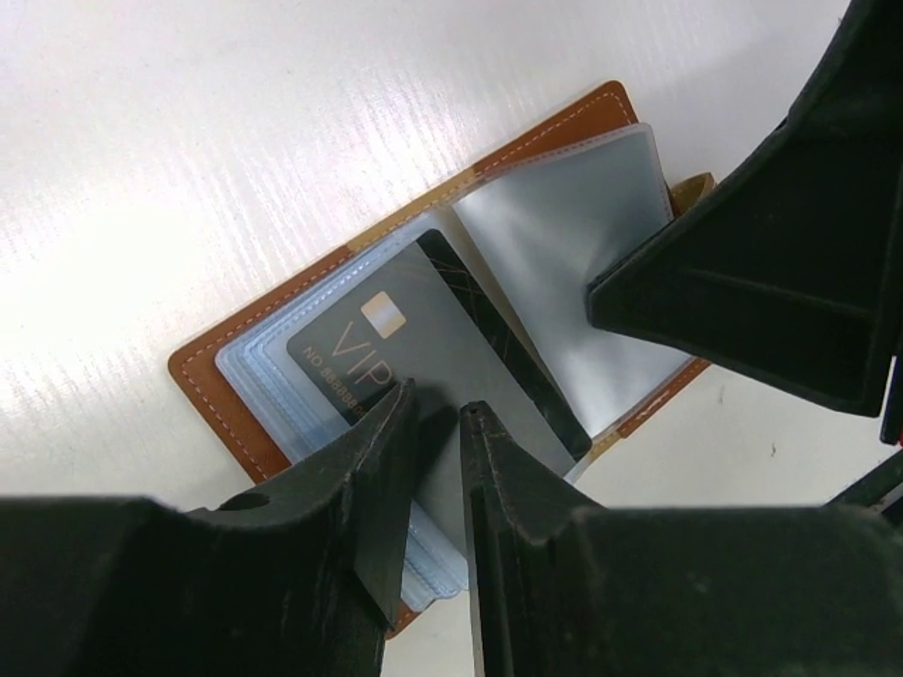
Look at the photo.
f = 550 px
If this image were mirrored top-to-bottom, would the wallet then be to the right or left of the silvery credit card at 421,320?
Right.
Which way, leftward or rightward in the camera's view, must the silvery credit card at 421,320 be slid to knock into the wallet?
Rightward.
